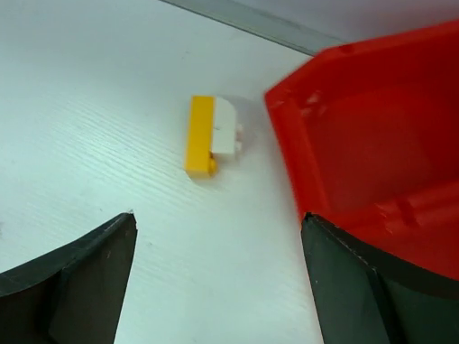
Question: in the image, relative to the yellow lego @ 200,165, is the red tray @ 391,126 left or right?
Answer: right

Question: Robot gripper fingers open to 30 millimeters: is the yellow lego @ 200,165 narrow enough to fit between them? Write 1 for yes and 0 for no.
Answer: 1

